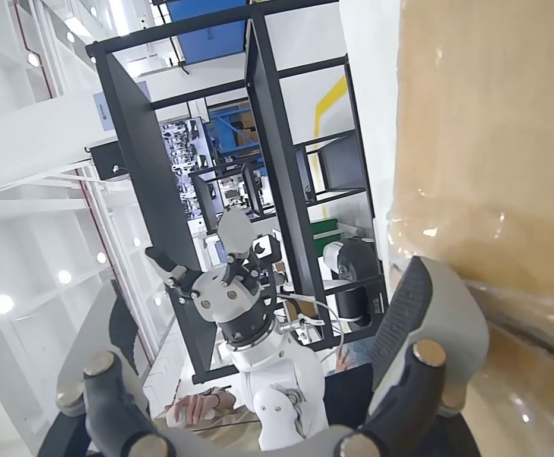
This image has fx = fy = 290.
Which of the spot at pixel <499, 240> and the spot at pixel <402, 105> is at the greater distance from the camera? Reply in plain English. The farther one is the spot at pixel <402, 105>.
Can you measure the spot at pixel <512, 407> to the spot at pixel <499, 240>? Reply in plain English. Approximately 5.5 cm.
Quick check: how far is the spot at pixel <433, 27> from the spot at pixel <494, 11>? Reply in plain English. Approximately 2.4 cm.
